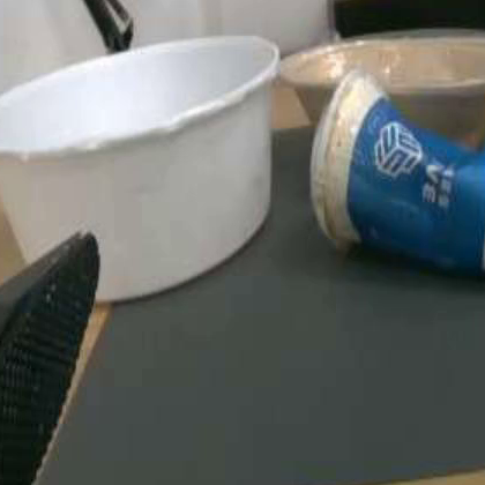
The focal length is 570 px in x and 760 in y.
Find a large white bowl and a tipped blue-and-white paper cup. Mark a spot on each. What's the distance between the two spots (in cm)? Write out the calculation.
Large white bowl: at (131, 140), depth ≈ 31.9 cm
Tipped blue-and-white paper cup: at (419, 179), depth ≈ 31.2 cm
Gap across the image ≈ 16.2 cm
Depth gap = 31.9 - 31.2 = 0.7 cm
Total distance = sqrt(gap across the image^2 + depth gap^2) = sqrt(16.2^2 + 0.7^2) = 16.2 cm
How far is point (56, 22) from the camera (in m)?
0.84
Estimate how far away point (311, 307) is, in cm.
33.4
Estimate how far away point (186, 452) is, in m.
0.26
